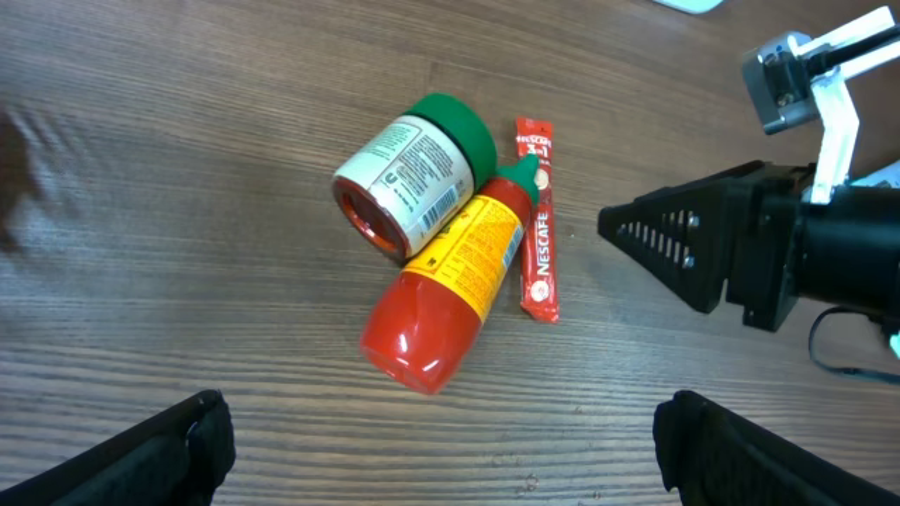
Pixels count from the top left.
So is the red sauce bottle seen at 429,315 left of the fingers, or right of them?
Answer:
left
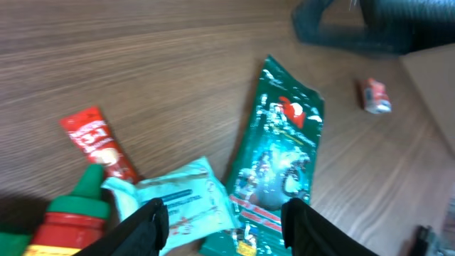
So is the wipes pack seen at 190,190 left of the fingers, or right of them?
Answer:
left
